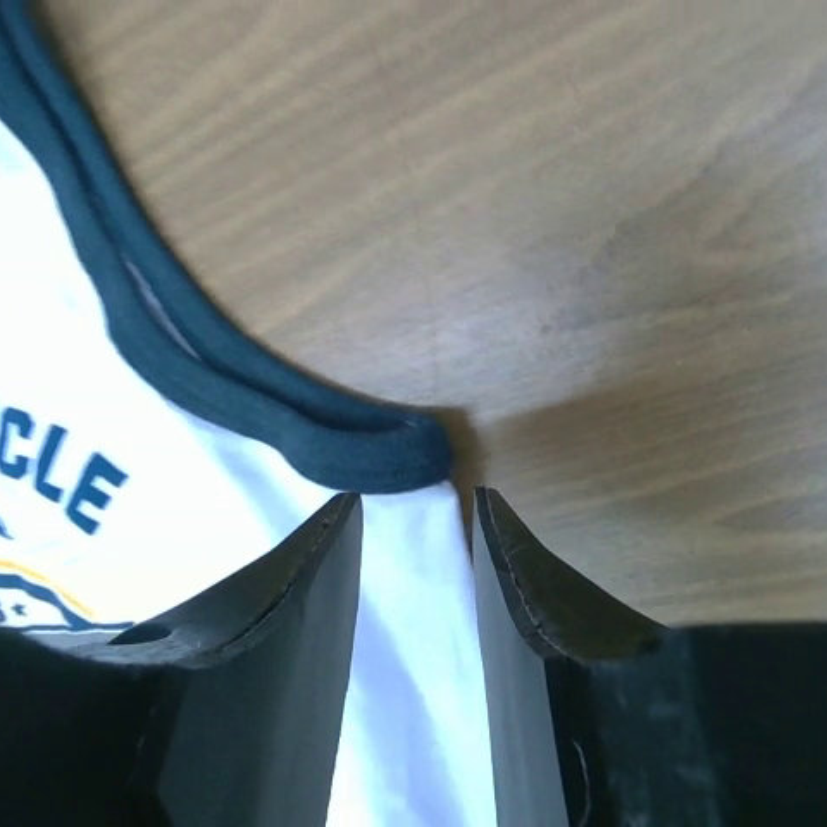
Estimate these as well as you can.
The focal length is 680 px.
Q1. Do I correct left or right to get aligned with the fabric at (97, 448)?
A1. Left

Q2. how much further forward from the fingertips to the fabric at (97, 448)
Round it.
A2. 6 cm

